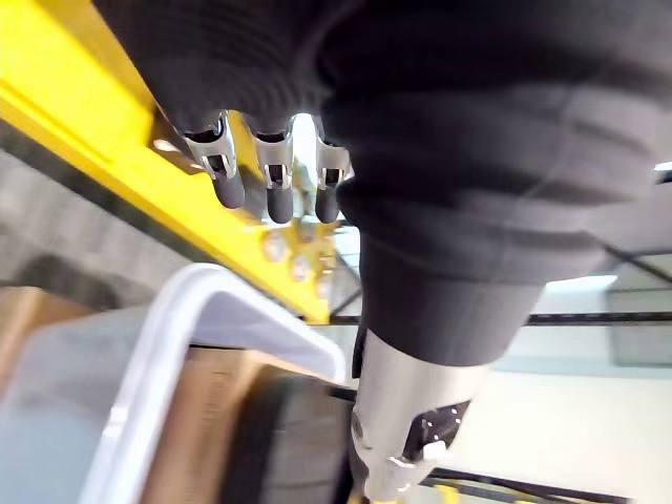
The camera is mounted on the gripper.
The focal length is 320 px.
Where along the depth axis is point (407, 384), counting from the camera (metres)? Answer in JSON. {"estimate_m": 0.097}
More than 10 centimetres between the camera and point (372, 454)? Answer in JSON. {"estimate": true}
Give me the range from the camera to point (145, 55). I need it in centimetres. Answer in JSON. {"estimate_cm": 7.2}
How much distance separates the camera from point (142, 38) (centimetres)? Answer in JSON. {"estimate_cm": 6.7}
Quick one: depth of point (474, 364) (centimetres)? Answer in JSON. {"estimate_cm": 8.4}
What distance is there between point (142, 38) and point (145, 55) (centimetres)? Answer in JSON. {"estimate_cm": 0.6}
